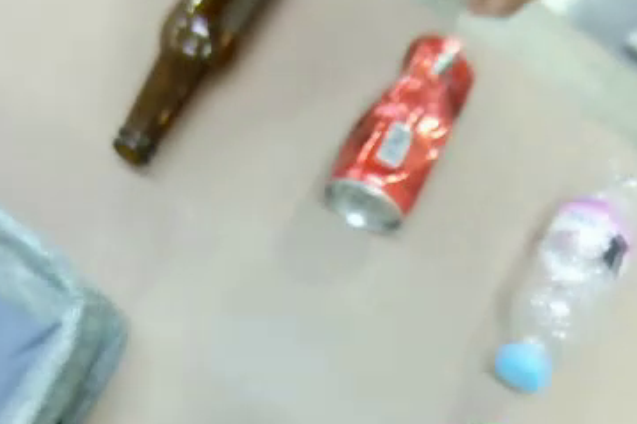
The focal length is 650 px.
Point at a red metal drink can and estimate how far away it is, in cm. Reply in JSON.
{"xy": [393, 149], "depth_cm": 36.0}
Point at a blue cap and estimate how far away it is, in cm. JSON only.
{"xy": [522, 366], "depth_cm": 35.7}
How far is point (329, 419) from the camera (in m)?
0.375
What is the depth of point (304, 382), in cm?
37.9
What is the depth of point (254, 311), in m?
0.385
